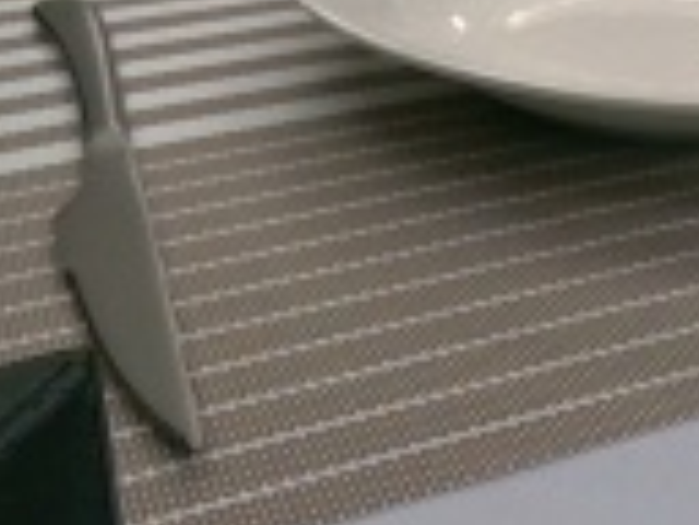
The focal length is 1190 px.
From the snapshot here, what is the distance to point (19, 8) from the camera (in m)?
0.417

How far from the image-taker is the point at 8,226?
29.3 centimetres

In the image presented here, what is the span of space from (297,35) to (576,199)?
13.2 cm

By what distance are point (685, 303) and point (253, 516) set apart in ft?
0.330

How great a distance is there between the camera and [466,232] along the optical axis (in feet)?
0.897

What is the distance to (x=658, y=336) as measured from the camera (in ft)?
0.765

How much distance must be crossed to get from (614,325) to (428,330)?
38mm

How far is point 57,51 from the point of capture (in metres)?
0.382

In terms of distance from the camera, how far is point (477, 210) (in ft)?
0.922

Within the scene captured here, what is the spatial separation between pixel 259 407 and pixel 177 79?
155mm

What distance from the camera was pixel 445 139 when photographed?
315 mm

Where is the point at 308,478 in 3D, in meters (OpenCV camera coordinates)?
(-0.006, 0.038, 0.209)

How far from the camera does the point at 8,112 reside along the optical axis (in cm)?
34.6

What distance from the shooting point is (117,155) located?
312 mm

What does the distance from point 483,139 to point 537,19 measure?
66 mm

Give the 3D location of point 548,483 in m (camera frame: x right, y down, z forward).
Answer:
(0.035, 0.038, 0.202)

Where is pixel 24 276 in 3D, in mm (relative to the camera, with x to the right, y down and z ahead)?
(-68, 4, 274)

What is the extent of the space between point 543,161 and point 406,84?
0.199 feet
